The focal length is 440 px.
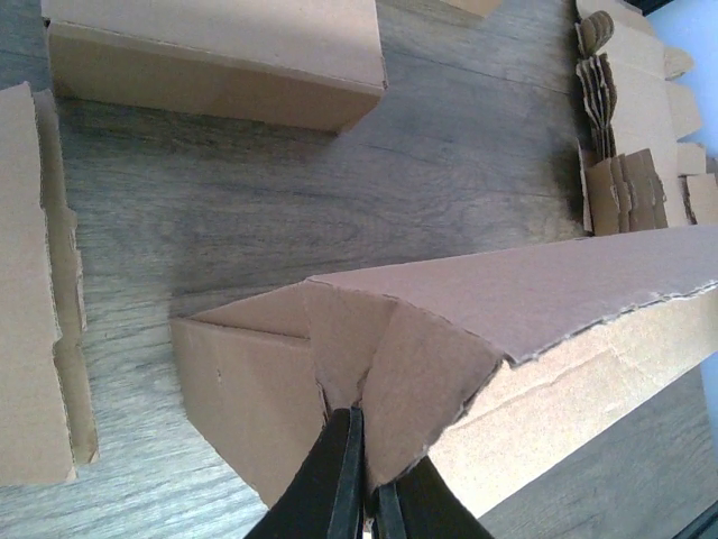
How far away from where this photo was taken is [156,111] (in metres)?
0.265

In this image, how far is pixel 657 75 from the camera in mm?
600

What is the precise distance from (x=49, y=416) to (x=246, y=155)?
0.605 feet

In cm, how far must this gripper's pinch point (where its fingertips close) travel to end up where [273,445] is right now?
5.5

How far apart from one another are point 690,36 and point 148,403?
0.848m

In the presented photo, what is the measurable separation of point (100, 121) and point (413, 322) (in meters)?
0.253

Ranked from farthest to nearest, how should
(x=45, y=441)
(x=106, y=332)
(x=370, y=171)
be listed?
(x=370, y=171) → (x=106, y=332) → (x=45, y=441)

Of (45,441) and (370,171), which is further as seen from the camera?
(370,171)

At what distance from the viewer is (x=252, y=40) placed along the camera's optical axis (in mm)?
237

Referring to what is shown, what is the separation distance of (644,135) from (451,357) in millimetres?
633

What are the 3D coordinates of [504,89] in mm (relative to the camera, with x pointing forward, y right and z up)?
(449, 145, 189)

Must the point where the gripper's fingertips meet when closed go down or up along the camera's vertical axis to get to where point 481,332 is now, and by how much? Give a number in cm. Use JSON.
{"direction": "up", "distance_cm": 2.6}

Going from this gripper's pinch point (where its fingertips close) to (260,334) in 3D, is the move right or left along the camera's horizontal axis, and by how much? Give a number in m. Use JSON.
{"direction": "left", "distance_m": 0.033}

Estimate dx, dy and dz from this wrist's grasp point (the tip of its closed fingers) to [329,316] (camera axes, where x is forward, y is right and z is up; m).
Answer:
(0.003, -0.008, 0.025)

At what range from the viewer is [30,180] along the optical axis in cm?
19.0

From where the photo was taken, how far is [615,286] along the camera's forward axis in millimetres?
92

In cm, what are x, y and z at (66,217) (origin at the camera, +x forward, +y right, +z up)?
(20.1, -13.7, 2.6)

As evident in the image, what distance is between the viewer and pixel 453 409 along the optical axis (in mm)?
62

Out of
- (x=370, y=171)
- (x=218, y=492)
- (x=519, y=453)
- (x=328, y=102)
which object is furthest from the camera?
(x=370, y=171)

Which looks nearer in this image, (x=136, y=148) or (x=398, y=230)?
(x=136, y=148)

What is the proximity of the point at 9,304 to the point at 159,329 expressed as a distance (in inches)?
2.97

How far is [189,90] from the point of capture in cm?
24.9

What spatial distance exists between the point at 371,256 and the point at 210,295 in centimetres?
12.3

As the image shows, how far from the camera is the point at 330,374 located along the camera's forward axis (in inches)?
3.97

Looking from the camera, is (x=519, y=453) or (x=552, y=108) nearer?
(x=519, y=453)

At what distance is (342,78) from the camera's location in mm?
266

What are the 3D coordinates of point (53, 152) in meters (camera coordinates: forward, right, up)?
(0.202, -0.144, 0.056)
